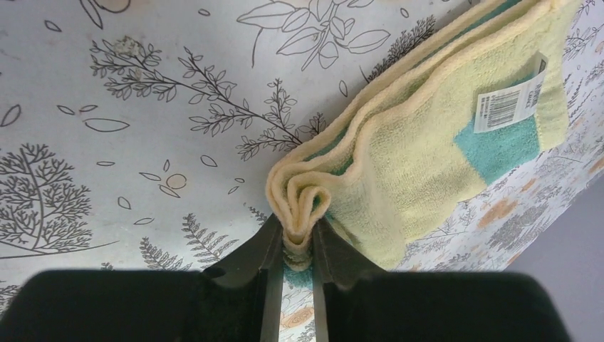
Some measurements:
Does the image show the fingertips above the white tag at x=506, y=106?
No
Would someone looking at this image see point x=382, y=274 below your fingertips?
Yes
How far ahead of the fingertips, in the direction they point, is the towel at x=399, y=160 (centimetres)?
2.5 cm
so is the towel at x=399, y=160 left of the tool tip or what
No
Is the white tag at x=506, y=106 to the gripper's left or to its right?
Right
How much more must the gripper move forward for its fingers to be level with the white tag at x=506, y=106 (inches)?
1.9 in
